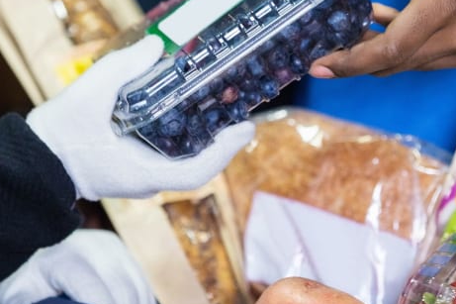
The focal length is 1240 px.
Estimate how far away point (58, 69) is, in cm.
94.8
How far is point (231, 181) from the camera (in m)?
0.96
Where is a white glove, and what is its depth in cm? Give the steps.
Position in the image: (128, 152)
Opposite edges: (41, 105), (221, 170)
Apparent size = √((221 − 41)² + (170 − 105)²) = 191 px
True size ≈ 12.5 cm
Distance = focal length × true size ÷ apparent size = 1240 × 12.5 ÷ 191 = 81.2 cm
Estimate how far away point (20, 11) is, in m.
0.95
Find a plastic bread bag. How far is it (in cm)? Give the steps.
Position in the image: (334, 205)
Opposite edges: (224, 173), (433, 233)
Apparent size = √((433 − 224)² + (233 − 173)²) = 217 px
True size ≈ 16.1 cm
Distance = focal length × true size ÷ apparent size = 1240 × 16.1 ÷ 217 = 92.0 cm
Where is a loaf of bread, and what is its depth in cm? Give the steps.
Position in the image: (337, 171)
Opposite edges: (238, 153), (438, 191)
Apparent size = √((438 − 238)² + (191 − 153)²) = 204 px
True size ≈ 15.4 cm
Distance = focal length × true size ÷ apparent size = 1240 × 15.4 ÷ 204 = 93.6 cm
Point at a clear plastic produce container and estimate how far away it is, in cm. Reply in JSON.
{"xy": [245, 35], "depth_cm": 77.9}
